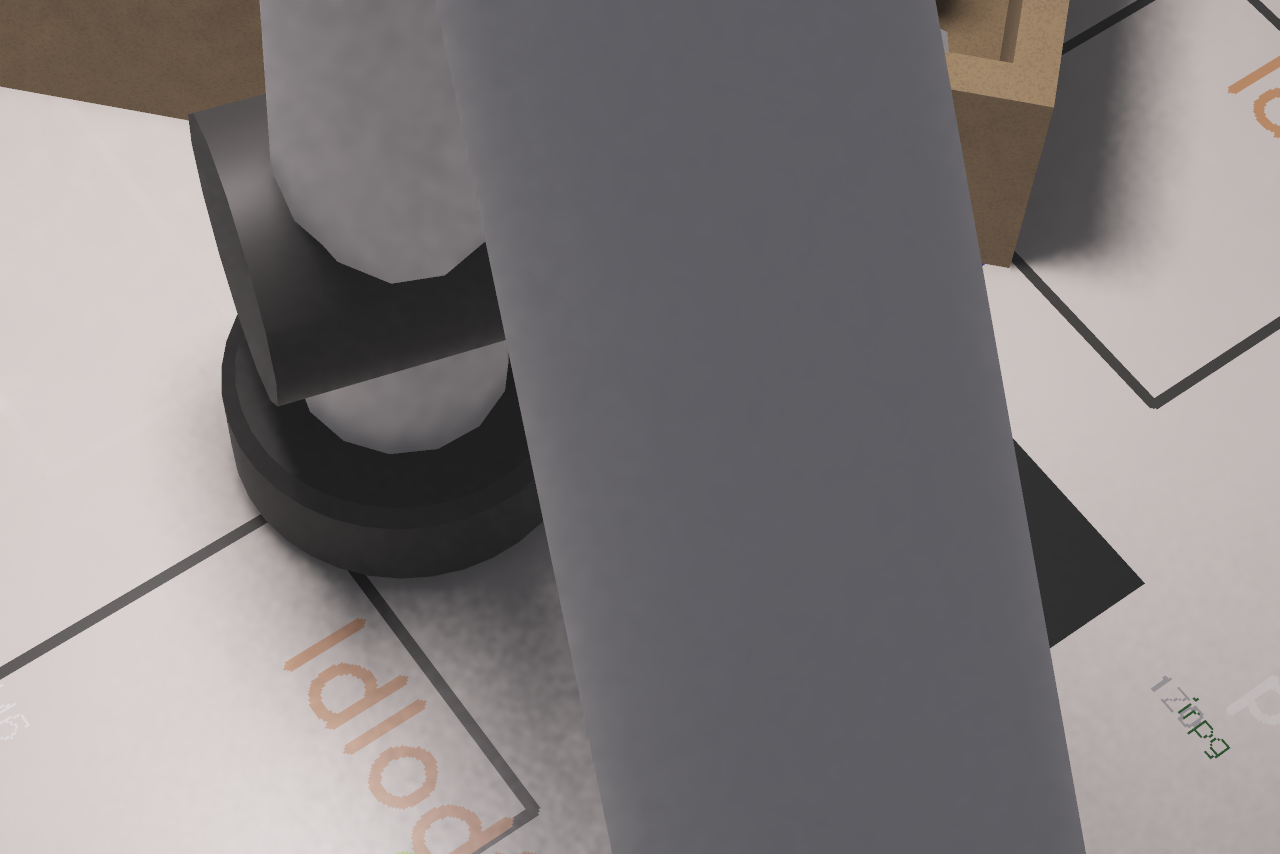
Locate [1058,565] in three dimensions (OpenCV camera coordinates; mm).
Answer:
(112, 37, 706)

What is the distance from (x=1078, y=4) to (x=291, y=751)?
1.102 ft

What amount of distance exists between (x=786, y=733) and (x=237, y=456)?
0.425 m

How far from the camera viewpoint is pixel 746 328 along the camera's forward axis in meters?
0.279

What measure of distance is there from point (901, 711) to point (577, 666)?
1.59 inches

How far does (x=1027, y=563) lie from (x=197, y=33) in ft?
1.575

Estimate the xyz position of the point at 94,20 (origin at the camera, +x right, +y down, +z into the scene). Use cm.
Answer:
(-15.3, -11.4, 73.9)

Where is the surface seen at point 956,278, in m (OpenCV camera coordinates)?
(0.035, -0.016, 0.292)

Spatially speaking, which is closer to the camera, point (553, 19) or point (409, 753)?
point (553, 19)

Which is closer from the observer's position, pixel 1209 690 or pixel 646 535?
pixel 646 535

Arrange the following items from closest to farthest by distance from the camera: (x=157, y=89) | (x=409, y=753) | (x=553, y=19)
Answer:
(x=553, y=19) → (x=409, y=753) → (x=157, y=89)

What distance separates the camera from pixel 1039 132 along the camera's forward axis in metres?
0.700

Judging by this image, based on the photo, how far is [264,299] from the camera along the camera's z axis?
0.593 meters

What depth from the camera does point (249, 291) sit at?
605 millimetres

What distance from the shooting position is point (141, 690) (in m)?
0.678

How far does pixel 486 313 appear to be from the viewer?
0.616m

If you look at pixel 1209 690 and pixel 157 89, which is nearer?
pixel 1209 690

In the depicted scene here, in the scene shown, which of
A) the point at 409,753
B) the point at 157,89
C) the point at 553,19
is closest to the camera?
the point at 553,19

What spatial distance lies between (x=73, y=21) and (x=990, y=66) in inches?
10.11

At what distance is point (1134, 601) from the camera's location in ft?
2.300

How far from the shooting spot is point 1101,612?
0.699 metres

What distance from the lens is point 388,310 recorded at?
60.5 centimetres

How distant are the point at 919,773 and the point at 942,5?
1.773 ft
